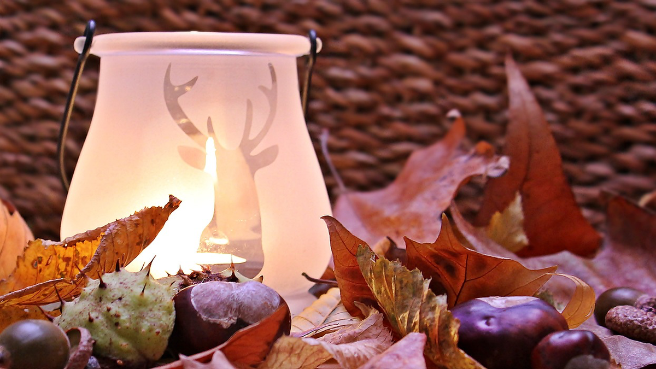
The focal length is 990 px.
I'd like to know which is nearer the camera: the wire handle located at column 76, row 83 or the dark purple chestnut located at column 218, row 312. The dark purple chestnut.
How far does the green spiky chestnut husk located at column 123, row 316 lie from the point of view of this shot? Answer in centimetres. 25.5 cm.
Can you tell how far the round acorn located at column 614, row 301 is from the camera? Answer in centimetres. 32.0 cm.
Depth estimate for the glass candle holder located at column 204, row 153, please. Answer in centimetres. 30.6 cm.
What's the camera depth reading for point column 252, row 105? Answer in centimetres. 31.4 cm.
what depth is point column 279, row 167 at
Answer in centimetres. 31.8 cm.
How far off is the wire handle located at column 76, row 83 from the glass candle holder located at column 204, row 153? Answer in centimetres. 6.1 cm.
